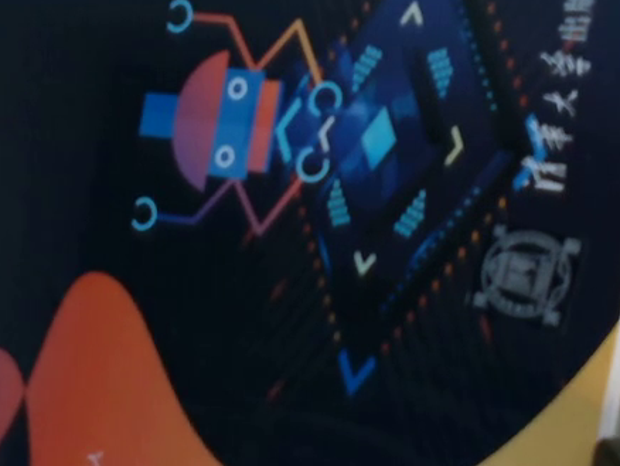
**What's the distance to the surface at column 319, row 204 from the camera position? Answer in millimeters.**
142 millimeters.

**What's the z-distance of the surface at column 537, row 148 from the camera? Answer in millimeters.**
126 millimeters.

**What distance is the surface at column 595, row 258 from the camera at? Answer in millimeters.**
121 millimeters.

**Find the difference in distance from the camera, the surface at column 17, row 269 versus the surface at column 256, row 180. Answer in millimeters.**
26 millimeters.

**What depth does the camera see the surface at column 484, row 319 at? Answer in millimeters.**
127 millimeters.

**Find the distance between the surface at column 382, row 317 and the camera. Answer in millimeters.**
134 millimeters.

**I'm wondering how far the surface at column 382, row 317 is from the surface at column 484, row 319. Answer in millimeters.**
16 millimeters.

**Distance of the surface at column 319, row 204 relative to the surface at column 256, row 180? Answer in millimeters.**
13 millimeters.

